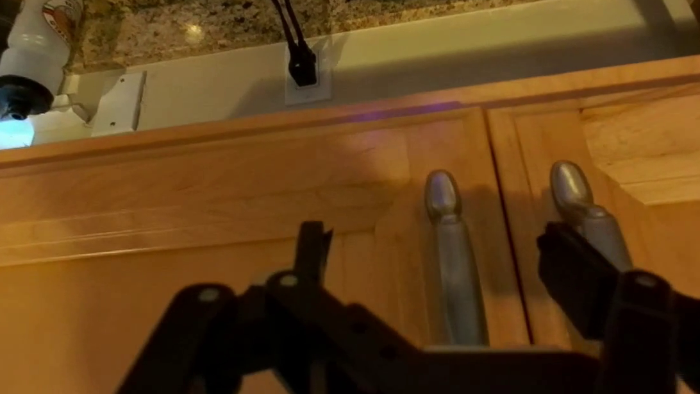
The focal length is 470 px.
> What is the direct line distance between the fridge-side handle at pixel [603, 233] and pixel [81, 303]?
23.3 centimetres.
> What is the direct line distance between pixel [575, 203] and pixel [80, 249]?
23.3 centimetres.
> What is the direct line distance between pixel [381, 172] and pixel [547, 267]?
9.5 centimetres.
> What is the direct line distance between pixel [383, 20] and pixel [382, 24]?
0.7 centimetres.
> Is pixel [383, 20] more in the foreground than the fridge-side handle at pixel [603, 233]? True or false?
False.
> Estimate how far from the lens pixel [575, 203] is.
18.1 centimetres.
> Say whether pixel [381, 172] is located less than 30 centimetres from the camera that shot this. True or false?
True.
